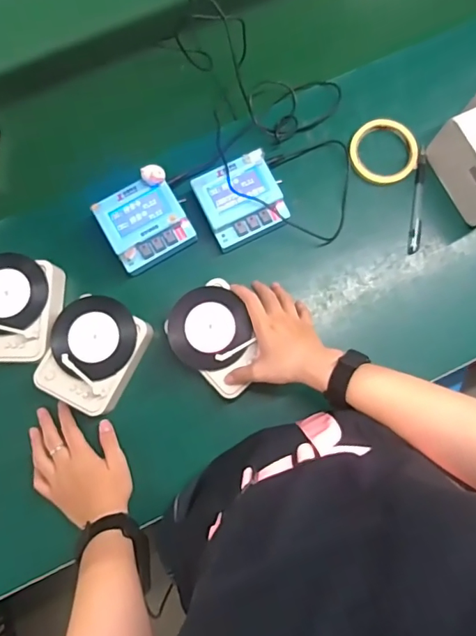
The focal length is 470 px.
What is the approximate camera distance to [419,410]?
0.424 meters

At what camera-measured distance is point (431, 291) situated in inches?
24.87

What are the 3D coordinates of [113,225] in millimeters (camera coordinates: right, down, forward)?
(-158, -118, 605)

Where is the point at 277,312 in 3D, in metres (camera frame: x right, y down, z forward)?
(0.047, -0.007, 0.566)

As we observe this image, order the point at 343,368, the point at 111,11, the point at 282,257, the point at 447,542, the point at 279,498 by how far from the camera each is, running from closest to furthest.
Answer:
the point at 447,542 < the point at 279,498 < the point at 343,368 < the point at 282,257 < the point at 111,11

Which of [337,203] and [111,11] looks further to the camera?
[111,11]

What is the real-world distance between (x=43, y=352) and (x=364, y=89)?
22.36 inches

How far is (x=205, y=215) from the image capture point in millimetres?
608

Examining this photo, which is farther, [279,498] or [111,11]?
[111,11]

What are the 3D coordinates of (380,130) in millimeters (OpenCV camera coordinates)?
(203, -267, 648)

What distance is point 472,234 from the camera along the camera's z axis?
626 millimetres

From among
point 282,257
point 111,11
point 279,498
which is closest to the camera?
point 279,498

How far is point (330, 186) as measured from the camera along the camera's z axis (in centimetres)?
63.9

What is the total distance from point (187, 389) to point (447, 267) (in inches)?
15.28

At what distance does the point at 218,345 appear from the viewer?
574 mm

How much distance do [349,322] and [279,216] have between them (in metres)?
0.167

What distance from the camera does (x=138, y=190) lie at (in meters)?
0.608

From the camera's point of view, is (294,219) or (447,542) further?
(294,219)

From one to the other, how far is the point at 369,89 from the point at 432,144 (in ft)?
0.424

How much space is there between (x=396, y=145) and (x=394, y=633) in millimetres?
599

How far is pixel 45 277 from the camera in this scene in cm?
60.1

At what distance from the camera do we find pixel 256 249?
631mm

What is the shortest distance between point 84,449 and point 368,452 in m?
0.356
